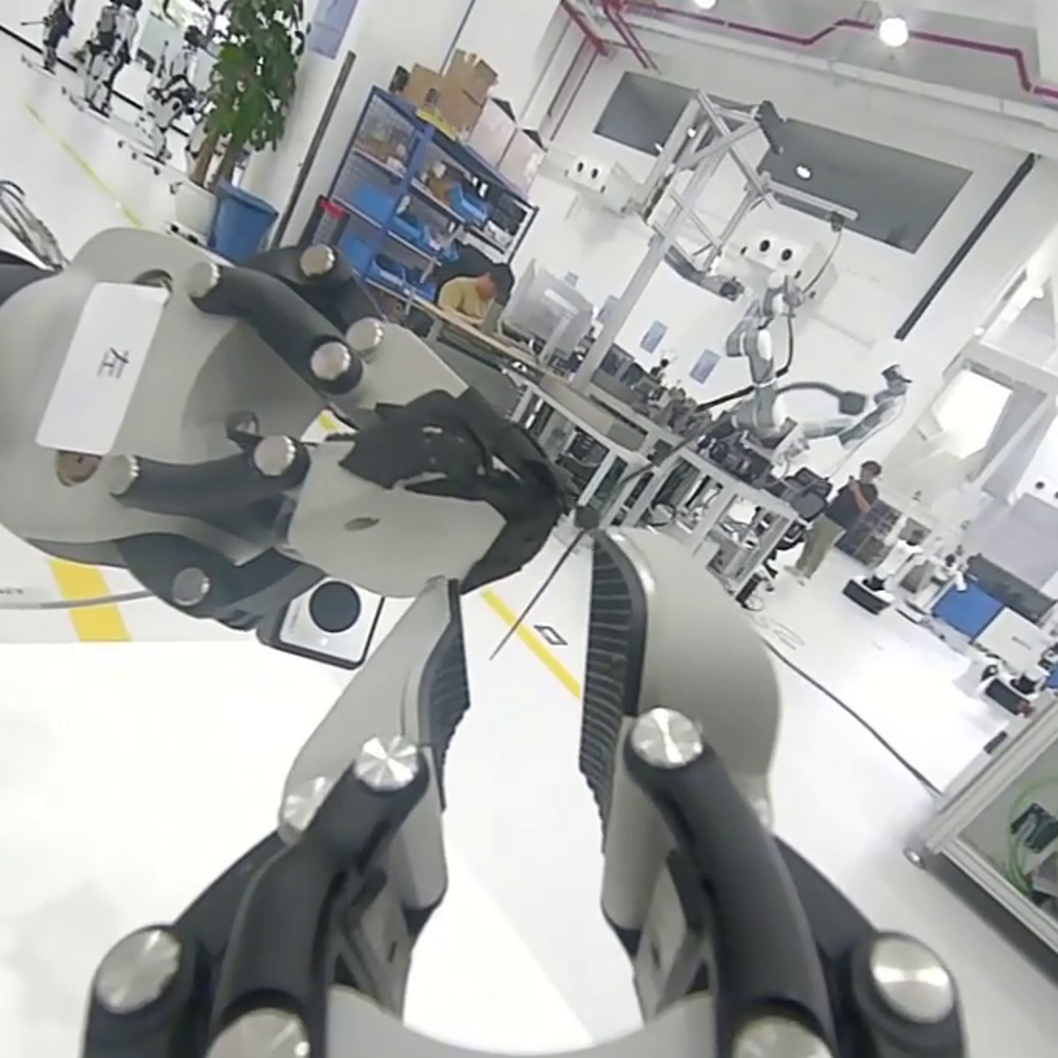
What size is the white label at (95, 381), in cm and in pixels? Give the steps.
Physical size ~ 3.8 cm
Opposite edges: (70, 452), (132, 284)
Apparent size = sqrt((132 - 70)**2 + (452 - 284)**2) = 179 px
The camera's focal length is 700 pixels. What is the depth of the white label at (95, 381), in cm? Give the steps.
Depth = focal length * physical size / apparent size = 700 * 3.8 / 179 = 14.9 cm
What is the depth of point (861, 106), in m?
5.72
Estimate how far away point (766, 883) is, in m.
0.07
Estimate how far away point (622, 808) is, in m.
0.08
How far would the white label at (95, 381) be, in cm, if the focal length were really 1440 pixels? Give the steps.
Depth = focal length * physical size / apparent size = 1440 * 3.8 / 179 = 30.6 cm
